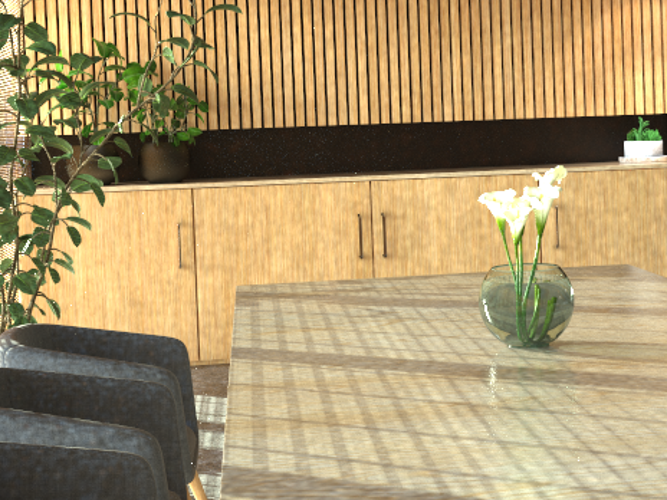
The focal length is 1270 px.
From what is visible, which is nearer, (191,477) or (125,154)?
(191,477)

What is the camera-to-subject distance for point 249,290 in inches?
220

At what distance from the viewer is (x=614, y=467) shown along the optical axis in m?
2.50

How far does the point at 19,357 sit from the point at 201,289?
4.62m

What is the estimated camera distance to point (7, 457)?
3.20 m

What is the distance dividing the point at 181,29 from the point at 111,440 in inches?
258

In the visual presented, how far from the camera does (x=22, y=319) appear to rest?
23.1 feet

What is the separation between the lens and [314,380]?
3.55 meters

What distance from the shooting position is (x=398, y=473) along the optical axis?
2563 mm

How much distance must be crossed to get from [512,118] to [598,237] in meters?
1.18

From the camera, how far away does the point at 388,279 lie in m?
5.76

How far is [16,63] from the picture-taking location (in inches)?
264

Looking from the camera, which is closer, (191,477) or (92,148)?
(191,477)

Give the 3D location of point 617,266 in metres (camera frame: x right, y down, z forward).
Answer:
(1.31, 0.08, 5.83)

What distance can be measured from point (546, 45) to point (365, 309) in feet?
17.5

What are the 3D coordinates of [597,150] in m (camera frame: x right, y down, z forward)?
(2.09, -0.79, 9.94)

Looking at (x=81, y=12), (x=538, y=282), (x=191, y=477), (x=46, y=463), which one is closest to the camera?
(x=46, y=463)

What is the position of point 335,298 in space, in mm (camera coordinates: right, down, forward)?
(12, 193, 5215)

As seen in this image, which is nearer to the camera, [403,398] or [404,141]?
[403,398]

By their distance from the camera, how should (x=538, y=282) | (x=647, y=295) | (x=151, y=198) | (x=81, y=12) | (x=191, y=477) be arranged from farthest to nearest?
(x=81, y=12) → (x=151, y=198) → (x=647, y=295) → (x=191, y=477) → (x=538, y=282)

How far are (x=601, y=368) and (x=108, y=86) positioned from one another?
6.60m

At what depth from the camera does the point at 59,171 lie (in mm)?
9688

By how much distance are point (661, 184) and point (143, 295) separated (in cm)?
379
